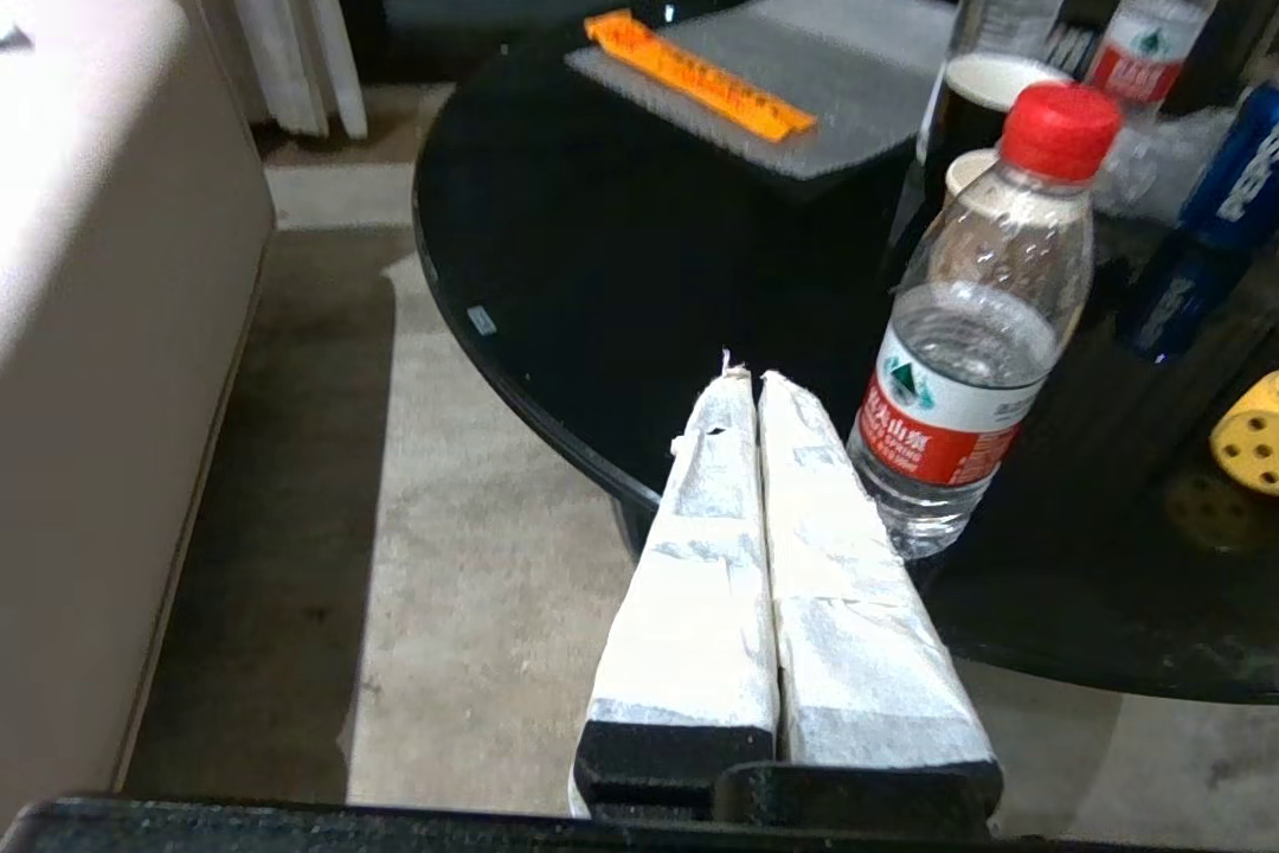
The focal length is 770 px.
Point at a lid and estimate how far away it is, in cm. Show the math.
Position in the image: (1066, 120)
Endpoints: (1010, 112), (1108, 147)
Apparent size = sqrt((1108 - 1010)^2 + (147 - 112)^2) = 104 px
Physical size ≈ 3.1 cm
Depth = focal length * physical size / apparent size = 770 * 3.1 / 104 = 23.0 cm
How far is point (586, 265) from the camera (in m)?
0.518
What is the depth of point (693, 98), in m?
0.691
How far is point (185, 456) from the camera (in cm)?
67.7
